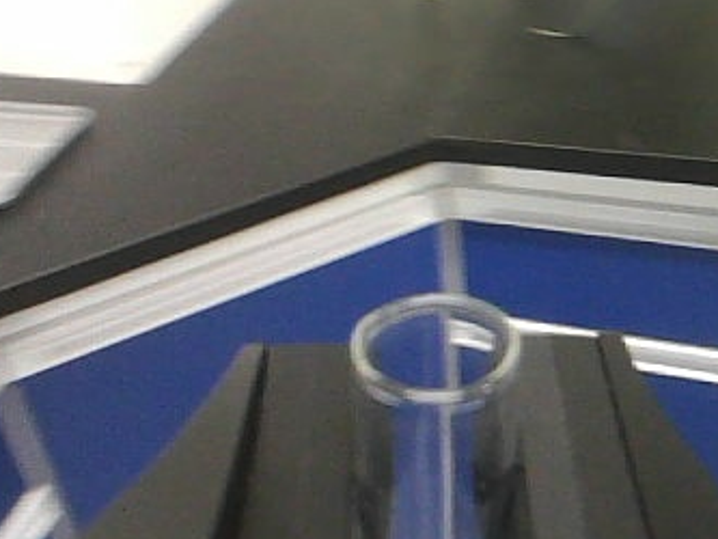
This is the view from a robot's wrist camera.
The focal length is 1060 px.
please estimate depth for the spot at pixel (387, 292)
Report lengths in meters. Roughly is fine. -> 0.94
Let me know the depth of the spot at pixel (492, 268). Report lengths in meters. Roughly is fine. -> 0.91
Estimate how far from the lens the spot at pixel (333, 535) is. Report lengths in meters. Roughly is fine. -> 0.09
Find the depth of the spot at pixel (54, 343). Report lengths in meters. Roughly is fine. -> 0.82
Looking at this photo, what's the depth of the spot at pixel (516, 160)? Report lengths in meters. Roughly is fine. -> 0.81
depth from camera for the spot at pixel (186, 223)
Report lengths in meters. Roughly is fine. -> 0.79
